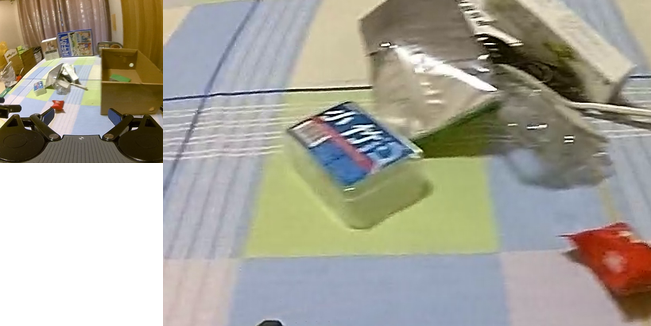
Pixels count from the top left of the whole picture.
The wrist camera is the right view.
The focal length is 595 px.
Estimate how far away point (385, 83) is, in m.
0.40
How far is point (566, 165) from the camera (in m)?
0.36
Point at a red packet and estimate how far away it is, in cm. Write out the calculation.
Position in the image: (628, 257)
Edge pixels: (606, 289), (643, 240)
Span in the image = √((643 - 606)² + (289 - 240)²) = 61 px
Physical span ≈ 3.1 cm
Distance = focal length · physical span / span in the image = 595 · 3.1 / 61 = 30.2 cm
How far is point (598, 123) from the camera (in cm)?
42.0
